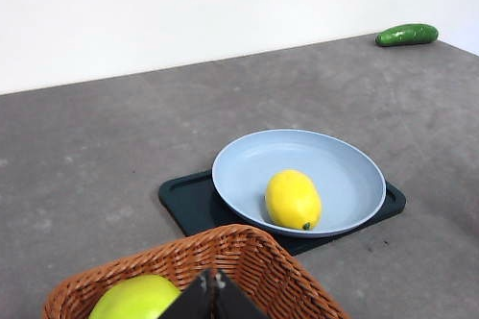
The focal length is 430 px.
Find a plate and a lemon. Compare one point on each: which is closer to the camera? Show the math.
Plate: at (349, 182), depth ≈ 55.8 cm
Lemon: at (294, 205), depth ≈ 45.4 cm
Compare the depths: 45.4 < 55.8
Closer to the camera: lemon
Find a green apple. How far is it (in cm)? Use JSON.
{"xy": [131, 306], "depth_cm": 29.4}
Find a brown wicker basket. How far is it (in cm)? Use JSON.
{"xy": [283, 289], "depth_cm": 36.3}
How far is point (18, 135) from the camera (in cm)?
61.2
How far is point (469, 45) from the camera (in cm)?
119.1
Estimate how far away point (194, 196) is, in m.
0.53
